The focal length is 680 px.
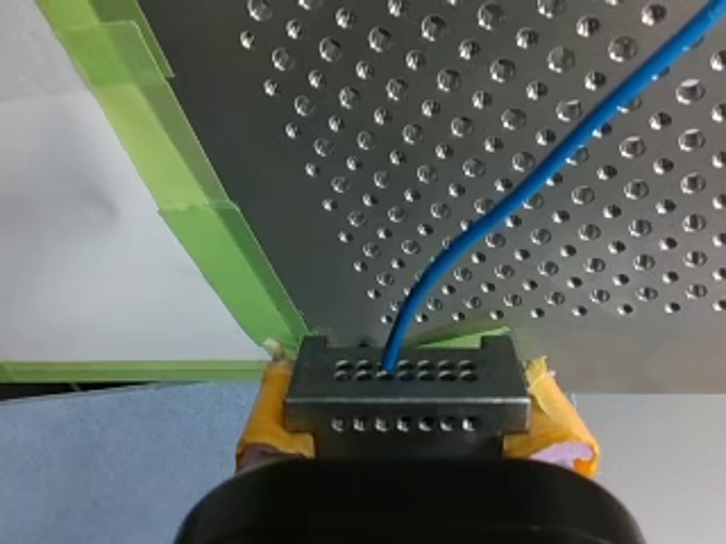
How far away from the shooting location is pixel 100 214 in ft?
1.189

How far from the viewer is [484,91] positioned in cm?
25.3

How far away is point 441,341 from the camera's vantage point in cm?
36.8

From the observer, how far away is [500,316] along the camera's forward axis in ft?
1.124

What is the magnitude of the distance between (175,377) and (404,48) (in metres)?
0.321

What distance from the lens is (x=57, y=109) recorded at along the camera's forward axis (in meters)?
0.316

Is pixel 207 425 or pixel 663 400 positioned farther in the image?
pixel 207 425

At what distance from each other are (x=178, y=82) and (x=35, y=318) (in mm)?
255

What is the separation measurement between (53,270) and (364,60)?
257 millimetres

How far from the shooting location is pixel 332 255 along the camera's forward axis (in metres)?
0.339

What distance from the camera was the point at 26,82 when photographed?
1.015ft

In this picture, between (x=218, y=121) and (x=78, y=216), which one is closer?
(x=218, y=121)

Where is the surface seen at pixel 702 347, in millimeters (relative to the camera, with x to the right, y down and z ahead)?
(163, 36, 321)

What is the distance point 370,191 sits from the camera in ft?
0.989

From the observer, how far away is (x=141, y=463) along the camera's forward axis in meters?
0.536

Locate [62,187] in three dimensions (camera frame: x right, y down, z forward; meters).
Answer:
(-0.152, -0.043, 0.355)

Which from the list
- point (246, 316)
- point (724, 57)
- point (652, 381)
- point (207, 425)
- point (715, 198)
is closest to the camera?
point (724, 57)

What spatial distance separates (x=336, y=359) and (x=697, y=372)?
0.276 m

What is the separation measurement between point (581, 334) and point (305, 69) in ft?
0.606

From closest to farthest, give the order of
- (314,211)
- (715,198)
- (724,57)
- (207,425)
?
(724,57)
(715,198)
(314,211)
(207,425)

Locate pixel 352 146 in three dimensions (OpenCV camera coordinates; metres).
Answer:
(-0.004, -0.052, 0.286)

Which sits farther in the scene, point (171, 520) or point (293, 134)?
point (171, 520)

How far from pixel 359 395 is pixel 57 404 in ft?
1.572
